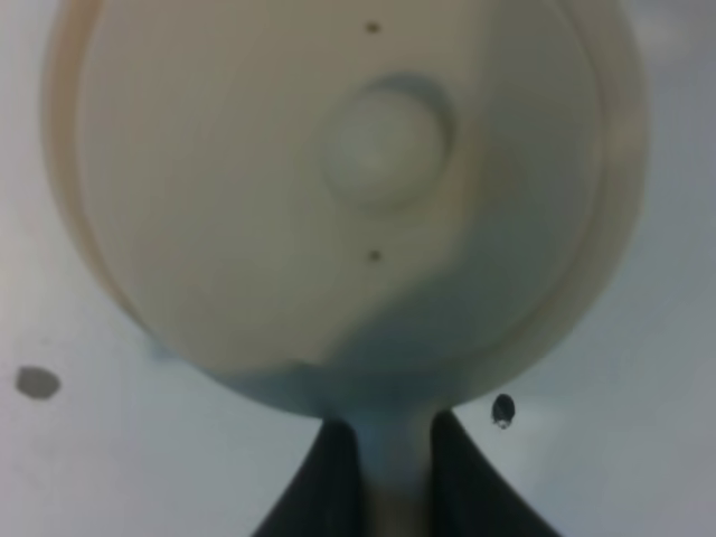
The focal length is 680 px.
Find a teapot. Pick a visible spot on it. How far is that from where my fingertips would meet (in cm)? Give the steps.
Where the fingertips would meet: at (374, 439), depth ≈ 12.0 cm
Teapot: at (336, 224), depth ≈ 15.4 cm
Forward = object depth - fingertip depth = 15.4 - 12.0 = 3.4 cm
Right of the fingertips ≈ -0.8 cm
Down from the fingertips ≈ -4.0 cm
Straight-line distance = √(forward² + right² + down²) = √(3.4² + (-0.8)² + (-4.0)²) = 5.3 cm
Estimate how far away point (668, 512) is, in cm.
20.4
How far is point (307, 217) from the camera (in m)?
0.15
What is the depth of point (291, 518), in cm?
8.3
